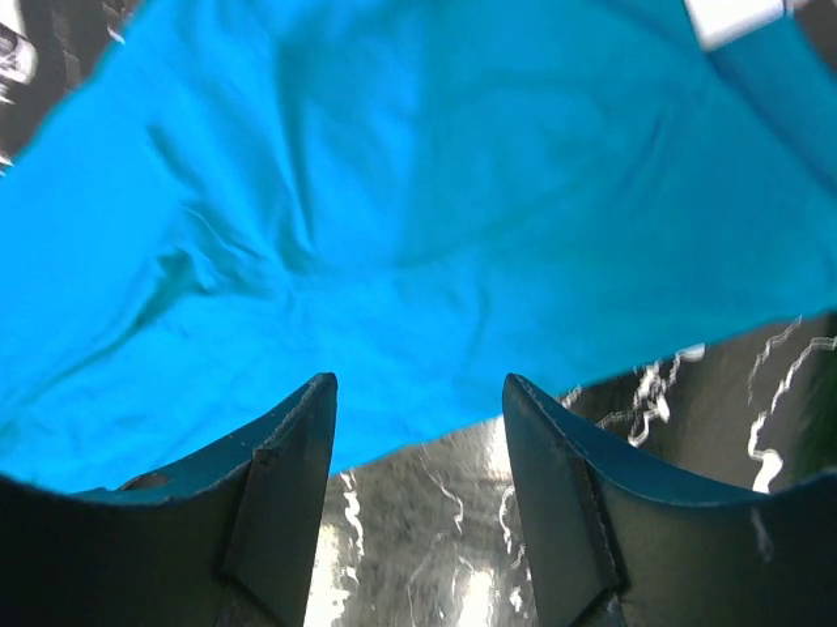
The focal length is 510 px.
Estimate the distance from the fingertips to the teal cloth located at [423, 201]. From the fingertips, the distance to the teal cloth located at [423, 201] comes to 3 inches.
